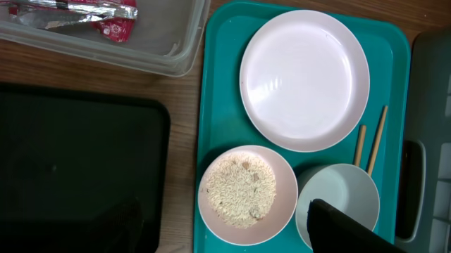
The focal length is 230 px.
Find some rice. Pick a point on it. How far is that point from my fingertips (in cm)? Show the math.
Where the fingertips would meet: pixel (223, 207), depth ≈ 9.5 cm
Rice: pixel (240, 178), depth ≈ 29.6 cm
Forward = object depth - fingertip depth = 29.6 - 9.5 = 20.1 cm
Right of the fingertips ≈ 2.0 cm
Down from the fingertips ≈ 3.3 cm
Straight-line distance = √(forward² + right² + down²) = √(20.1² + 2.0² + 3.3²) = 20.5 cm
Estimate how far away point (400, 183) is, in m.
0.357
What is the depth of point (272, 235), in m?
0.273
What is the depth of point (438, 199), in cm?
30.7
